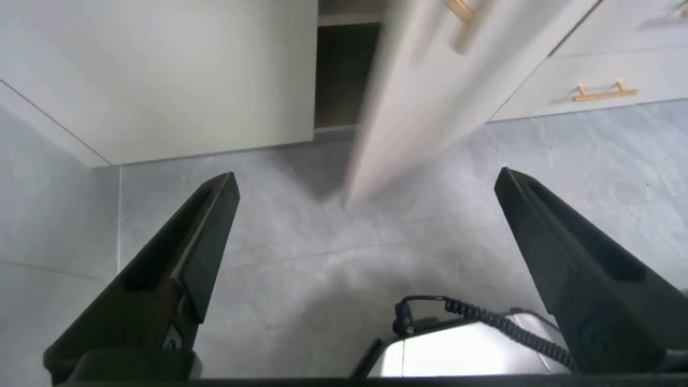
The z-distance from the camera to the grey floor at (300, 258) is 75 cm.
The camera depth at the point at (251, 53) is 46 cm.
Of the two, the point at (307, 307) and the point at (20, 167), the one nearest the camera is the point at (20, 167).
The distance from the camera to the point at (429, 220) is 81 cm.
Of the pair the point at (638, 199) and the point at (541, 63), the one farther out is the point at (638, 199).
The estimated distance from the point at (251, 53) to the grey floor at (300, 258) is 44 cm.
The range from the camera to the point at (425, 175) is 84 cm.
